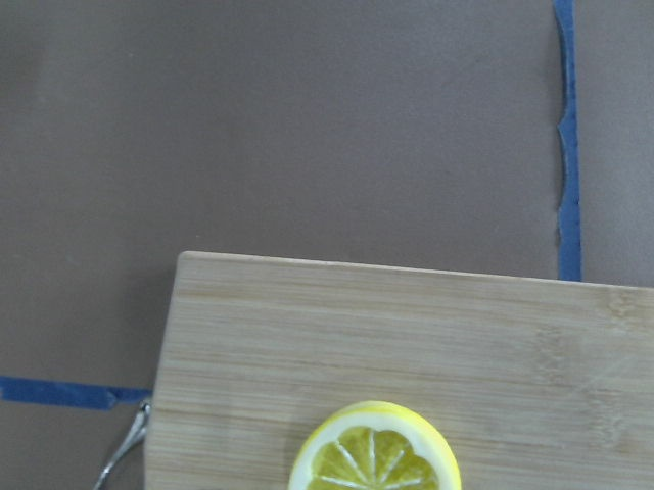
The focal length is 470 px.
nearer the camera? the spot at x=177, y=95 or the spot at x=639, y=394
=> The spot at x=639, y=394 sits closer.
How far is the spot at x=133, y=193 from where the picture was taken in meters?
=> It's 0.227 meters away.
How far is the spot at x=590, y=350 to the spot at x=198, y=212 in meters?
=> Around 0.177 meters.
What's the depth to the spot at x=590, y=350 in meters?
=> Approximately 0.185 meters.
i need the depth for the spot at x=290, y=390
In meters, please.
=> That's 0.185 meters.
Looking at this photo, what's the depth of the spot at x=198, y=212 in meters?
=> Approximately 0.223 meters.
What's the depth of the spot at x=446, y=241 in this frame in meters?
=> Close to 0.216 meters.
